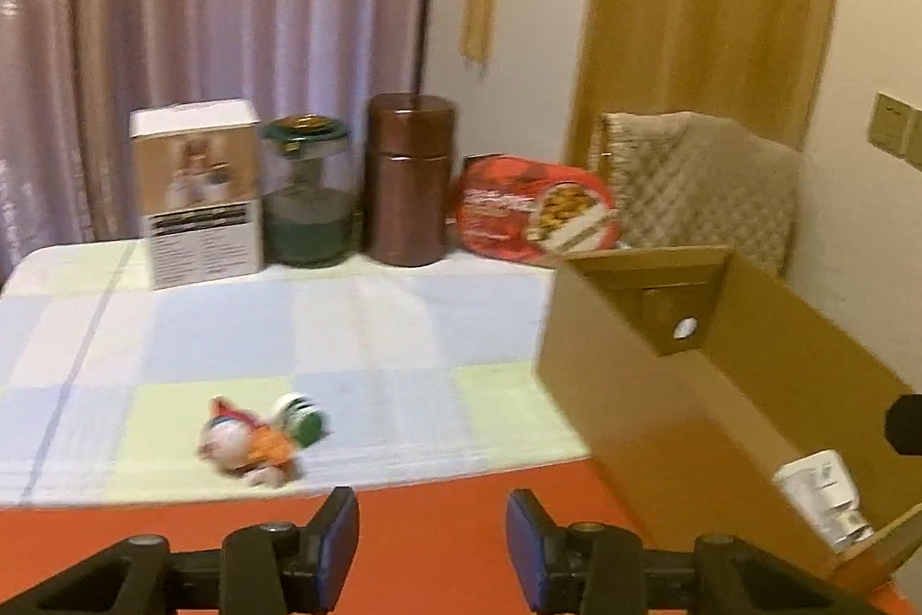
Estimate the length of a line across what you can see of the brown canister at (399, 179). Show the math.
True span: about 9.8 cm
Opposite edges: (366, 177), (450, 182)
Span in the image = sqrt((450 - 366)^2 + (182 - 177)^2) = 84 px
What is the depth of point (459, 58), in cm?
116.3
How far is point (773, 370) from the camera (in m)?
0.518
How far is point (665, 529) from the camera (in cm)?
38.5
